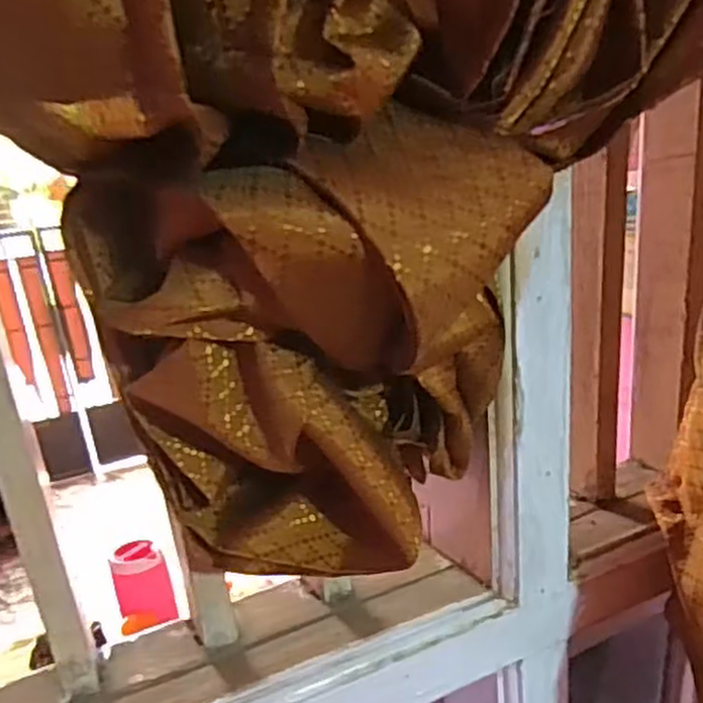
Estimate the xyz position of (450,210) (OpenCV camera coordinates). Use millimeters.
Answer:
(32, -43, 241)

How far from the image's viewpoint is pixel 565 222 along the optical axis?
34.1 cm

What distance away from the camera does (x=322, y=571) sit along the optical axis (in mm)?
315

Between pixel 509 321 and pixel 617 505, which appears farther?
pixel 617 505

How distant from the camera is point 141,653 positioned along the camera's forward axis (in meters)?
0.375

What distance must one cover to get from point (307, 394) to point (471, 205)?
91mm

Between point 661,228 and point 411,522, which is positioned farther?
point 661,228

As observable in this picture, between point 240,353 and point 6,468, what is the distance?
113mm

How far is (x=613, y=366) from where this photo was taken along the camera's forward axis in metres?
0.441

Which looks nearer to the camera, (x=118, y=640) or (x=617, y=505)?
(x=118, y=640)

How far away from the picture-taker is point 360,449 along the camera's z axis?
0.291 meters

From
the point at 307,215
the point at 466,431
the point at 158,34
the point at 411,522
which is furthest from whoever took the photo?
the point at 466,431

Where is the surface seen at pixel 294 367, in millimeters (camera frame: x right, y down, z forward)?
(-20, 7, 278)

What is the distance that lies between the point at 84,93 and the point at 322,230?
71 millimetres

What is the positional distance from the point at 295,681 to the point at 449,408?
0.482 ft

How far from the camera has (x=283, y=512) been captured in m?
0.327

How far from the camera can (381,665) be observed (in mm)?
352

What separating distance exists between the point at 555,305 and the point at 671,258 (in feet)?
0.523

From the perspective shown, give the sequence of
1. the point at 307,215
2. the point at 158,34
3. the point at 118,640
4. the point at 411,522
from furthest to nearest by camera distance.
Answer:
1. the point at 118,640
2. the point at 411,522
3. the point at 307,215
4. the point at 158,34

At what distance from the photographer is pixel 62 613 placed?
0.334m

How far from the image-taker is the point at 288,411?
0.279 meters

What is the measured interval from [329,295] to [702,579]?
0.789 feet

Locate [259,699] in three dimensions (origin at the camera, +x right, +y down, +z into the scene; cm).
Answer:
(-4.2, 15.8, 32.5)
